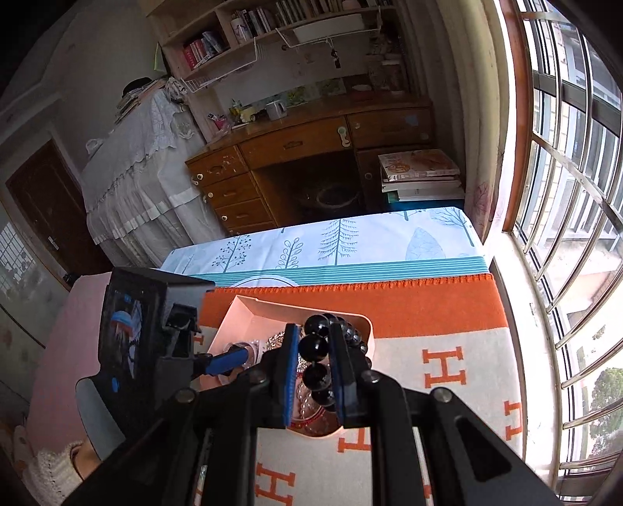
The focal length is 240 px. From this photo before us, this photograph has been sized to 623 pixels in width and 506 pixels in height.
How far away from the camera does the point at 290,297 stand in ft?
1.077

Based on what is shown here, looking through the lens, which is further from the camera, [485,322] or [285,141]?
[285,141]

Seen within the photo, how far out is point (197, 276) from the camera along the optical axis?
437 mm

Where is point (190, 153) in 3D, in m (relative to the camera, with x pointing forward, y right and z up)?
(1.134, -0.702, 0.661)

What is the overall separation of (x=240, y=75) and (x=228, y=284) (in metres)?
1.397

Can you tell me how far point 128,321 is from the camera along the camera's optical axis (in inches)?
3.79

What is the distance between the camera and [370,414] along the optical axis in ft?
0.208

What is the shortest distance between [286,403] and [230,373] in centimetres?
23.5

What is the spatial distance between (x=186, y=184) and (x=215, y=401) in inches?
54.28

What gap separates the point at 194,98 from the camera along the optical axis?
38.89 inches

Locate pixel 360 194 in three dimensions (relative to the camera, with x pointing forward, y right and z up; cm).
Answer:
(119.2, 25.3, 38.5)

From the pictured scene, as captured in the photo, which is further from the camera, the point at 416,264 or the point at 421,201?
the point at 421,201

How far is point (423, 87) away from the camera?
0.697 m

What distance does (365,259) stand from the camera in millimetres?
336

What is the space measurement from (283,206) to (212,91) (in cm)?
92.2

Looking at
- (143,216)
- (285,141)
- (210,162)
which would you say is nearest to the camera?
(285,141)

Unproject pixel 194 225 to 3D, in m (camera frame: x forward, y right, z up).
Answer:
(1.256, -0.689, 0.249)

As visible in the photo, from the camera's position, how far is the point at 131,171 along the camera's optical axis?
1.068 m

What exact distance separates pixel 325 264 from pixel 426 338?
7.15 inches

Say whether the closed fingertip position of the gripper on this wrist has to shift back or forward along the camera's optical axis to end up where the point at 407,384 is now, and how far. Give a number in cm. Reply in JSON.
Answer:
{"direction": "forward", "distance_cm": 7.8}

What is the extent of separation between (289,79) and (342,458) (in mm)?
1569

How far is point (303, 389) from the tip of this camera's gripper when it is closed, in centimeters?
14.2

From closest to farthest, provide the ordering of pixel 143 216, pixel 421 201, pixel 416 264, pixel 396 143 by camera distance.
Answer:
pixel 416 264, pixel 421 201, pixel 396 143, pixel 143 216

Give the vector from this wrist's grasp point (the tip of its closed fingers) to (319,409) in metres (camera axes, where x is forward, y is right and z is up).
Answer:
(0.078, 0.006, -0.104)

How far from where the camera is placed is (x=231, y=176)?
106.5 cm

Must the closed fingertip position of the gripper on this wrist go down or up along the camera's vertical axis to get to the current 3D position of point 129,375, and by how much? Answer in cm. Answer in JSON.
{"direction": "down", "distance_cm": 1.7}
